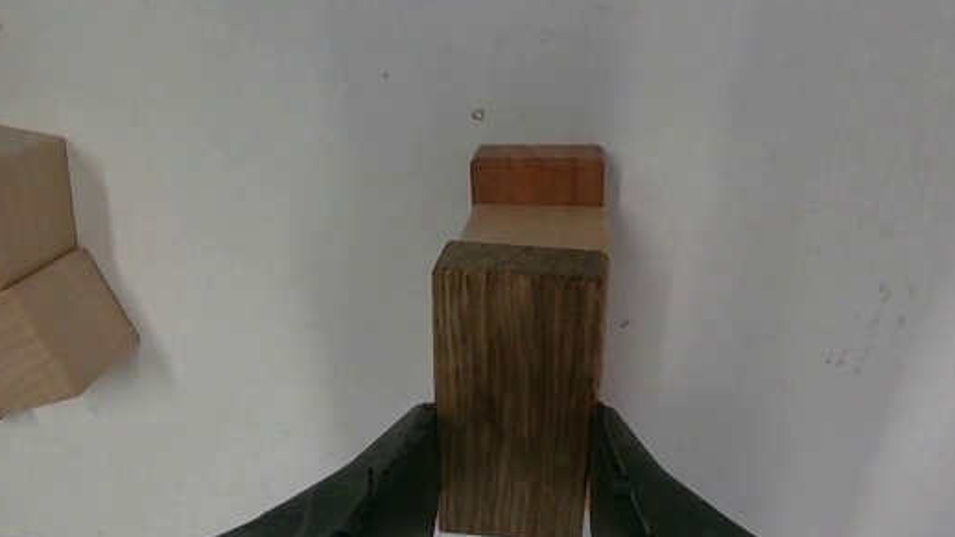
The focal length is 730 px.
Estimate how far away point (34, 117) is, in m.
0.173
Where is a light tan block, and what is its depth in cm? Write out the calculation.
Location: (23, 347)
Edges: (13, 287), (56, 401)
Size in pixels = √((56 - 13)² + (401 - 287)²) = 122 px
Actual size ≈ 3.0 cm
Depth = focal length × actual size / size in pixels = 730 × 3.0 / 122 = 18.0 cm
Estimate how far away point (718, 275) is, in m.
0.183
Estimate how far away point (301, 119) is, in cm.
17.0
